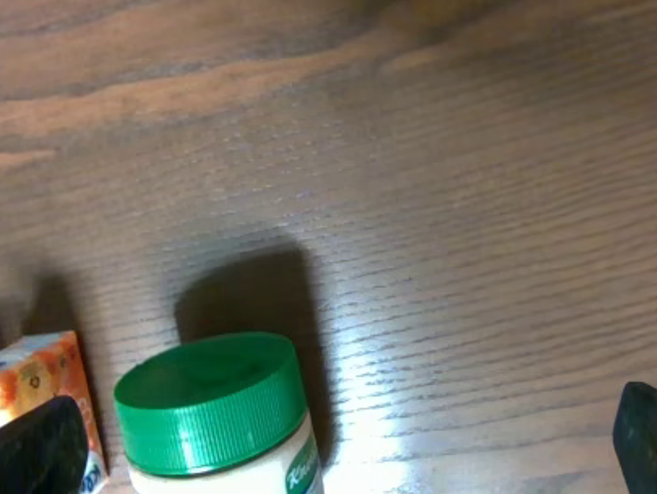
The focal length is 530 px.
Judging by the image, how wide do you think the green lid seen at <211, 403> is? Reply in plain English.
For the green lid seen at <211, 403>, the width is 59 mm.

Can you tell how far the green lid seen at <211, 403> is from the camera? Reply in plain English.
The range from the camera to the green lid seen at <211, 403> is 161 mm.

